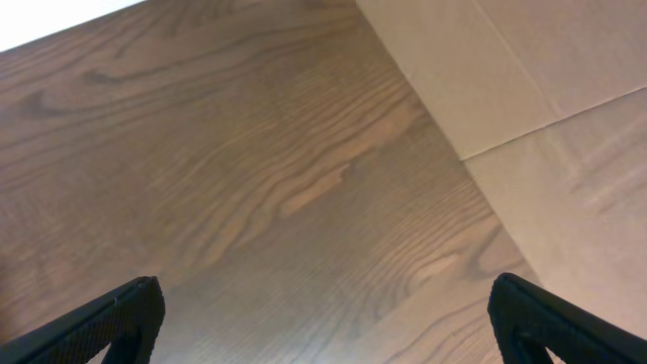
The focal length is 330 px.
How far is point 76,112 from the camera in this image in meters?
0.399

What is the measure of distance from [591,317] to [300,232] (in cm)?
37.2

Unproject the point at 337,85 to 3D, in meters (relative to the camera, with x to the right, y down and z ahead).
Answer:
(0.024, -0.139, 0.479)

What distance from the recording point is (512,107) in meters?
0.404

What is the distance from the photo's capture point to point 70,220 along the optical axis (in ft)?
1.233

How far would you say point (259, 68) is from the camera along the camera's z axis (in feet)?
1.506

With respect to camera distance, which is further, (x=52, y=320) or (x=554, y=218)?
(x=554, y=218)

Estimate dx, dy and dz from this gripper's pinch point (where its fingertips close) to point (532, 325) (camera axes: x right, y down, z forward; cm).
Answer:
(5.2, 0.0, -1.6)

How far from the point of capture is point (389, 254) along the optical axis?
1.465 feet

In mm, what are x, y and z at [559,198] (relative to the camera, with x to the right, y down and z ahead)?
(301, 23, 410)

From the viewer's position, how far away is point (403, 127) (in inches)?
19.20

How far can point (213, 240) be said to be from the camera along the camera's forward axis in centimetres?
40.4

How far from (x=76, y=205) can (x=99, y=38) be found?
217 mm

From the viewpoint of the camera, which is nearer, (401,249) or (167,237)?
(167,237)

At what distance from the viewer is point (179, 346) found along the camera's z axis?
0.374 m

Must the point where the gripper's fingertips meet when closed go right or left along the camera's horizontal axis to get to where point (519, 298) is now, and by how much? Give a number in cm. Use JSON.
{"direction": "right", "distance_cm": 5.1}

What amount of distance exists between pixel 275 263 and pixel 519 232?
35.4 cm

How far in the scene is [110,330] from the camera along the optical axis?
0.233 ft

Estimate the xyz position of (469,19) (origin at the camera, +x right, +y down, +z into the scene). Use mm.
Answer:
(176, -190, 385)

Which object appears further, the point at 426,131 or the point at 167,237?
the point at 426,131

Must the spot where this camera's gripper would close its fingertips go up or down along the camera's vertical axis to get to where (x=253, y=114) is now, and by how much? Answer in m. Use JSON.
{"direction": "up", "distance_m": 0.124}

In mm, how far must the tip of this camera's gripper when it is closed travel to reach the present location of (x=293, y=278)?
334

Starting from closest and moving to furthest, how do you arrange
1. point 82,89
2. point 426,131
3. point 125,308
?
point 125,308
point 82,89
point 426,131

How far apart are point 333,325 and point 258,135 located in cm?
26.3

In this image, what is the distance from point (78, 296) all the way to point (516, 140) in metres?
0.554

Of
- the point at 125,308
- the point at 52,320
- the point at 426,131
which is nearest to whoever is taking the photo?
the point at 125,308

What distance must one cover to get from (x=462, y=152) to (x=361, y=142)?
6.17 inches
